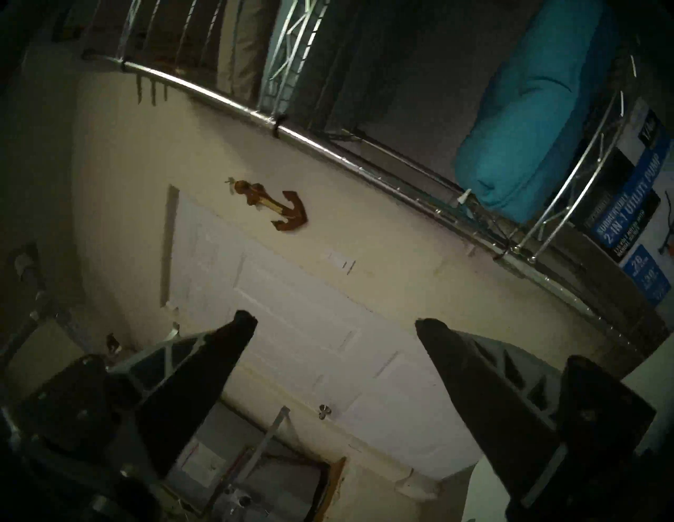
1. which one is more distant the point at 113,320 or the point at 117,104
point at 113,320
2. which one is more distant the point at 112,230 or the point at 437,425
point at 112,230
3. which one is more distant the point at 417,494 or the point at 425,227
point at 417,494
